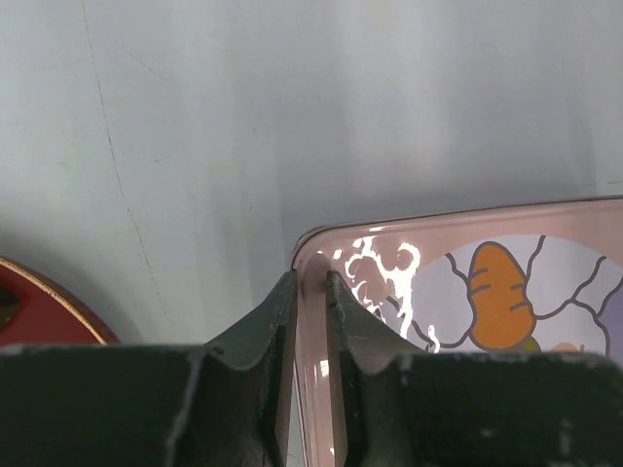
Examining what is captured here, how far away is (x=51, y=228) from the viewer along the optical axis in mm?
208

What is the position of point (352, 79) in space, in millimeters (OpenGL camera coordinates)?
(21, 89, -215)

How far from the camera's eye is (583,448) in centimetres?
3.0

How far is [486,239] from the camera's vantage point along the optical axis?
0.158 metres

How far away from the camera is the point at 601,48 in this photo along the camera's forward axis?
0.731 feet

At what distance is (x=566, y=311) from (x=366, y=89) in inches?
5.90

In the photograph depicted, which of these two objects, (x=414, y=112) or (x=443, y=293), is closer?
(x=443, y=293)

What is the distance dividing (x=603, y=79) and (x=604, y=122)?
0.99 inches

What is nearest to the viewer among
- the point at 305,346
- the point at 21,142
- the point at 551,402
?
the point at 551,402

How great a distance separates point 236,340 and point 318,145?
0.152 metres

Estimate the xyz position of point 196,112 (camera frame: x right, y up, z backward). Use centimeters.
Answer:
(-6.6, 6.9, -21.0)

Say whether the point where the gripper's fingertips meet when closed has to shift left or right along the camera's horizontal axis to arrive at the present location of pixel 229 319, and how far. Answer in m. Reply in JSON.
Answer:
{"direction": "left", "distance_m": 0.047}

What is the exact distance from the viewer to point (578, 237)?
16.1 centimetres

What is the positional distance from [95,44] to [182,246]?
120 millimetres

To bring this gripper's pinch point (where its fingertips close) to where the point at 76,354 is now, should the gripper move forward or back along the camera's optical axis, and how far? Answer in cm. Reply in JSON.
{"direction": "back", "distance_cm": 11.4}

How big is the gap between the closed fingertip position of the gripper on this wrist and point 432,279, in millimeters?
51

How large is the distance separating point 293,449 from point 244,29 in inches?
9.53

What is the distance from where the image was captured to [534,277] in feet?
0.528

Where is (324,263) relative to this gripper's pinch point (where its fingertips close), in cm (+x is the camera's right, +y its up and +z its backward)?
(0.6, 0.7, -0.4)

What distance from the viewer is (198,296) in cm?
21.5

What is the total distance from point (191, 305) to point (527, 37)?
24.9cm

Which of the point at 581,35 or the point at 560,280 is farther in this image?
the point at 581,35

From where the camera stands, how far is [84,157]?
8.16 inches

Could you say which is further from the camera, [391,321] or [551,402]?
[391,321]

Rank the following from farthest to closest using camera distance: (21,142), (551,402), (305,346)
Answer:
(21,142), (305,346), (551,402)

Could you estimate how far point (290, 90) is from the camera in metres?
0.213

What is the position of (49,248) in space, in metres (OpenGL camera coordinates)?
(-0.147, -0.007, -0.208)
